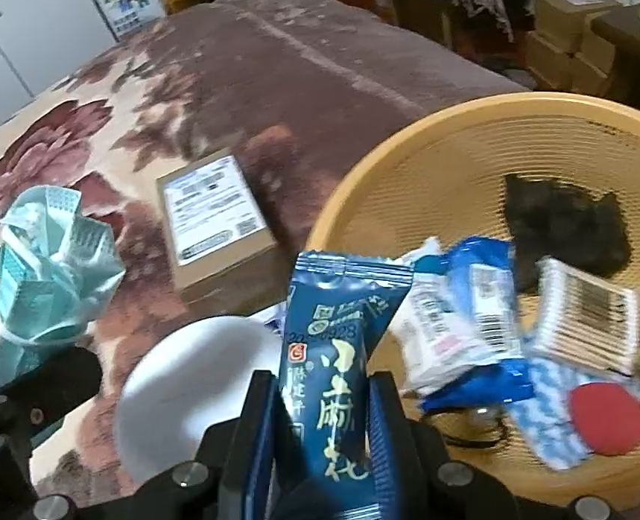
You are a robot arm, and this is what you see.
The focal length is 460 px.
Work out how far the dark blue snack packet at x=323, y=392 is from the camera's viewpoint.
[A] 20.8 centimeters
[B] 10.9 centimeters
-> B
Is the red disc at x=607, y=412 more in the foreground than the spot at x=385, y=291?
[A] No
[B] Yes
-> A
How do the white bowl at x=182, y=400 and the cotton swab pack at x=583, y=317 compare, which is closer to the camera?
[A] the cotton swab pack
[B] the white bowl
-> B
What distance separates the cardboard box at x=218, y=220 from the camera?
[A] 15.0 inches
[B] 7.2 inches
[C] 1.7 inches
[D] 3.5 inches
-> A
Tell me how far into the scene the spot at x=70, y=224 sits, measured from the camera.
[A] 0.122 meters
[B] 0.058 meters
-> A
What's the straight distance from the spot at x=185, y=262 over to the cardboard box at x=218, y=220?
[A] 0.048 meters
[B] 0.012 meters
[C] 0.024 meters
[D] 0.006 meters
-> A
